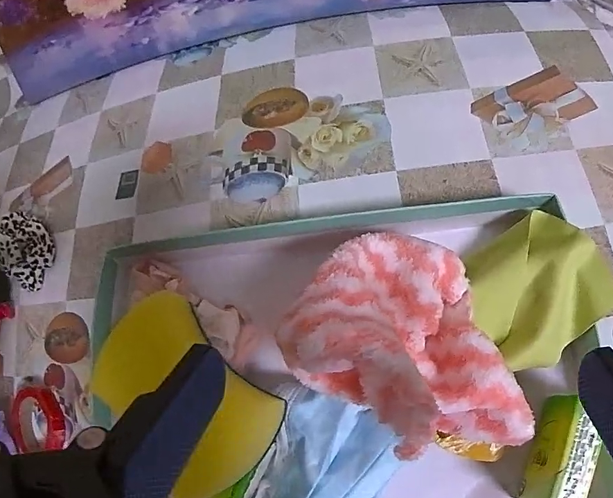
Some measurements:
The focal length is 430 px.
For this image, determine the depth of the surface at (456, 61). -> 30.0 cm
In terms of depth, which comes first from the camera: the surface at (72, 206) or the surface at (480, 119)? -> the surface at (480, 119)
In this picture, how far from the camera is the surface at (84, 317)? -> 29.5 cm
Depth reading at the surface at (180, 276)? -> 26.1 cm
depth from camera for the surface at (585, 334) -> 19.3 cm
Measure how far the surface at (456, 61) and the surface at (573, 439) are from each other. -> 28.3 cm
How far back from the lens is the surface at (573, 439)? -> 15.2 cm
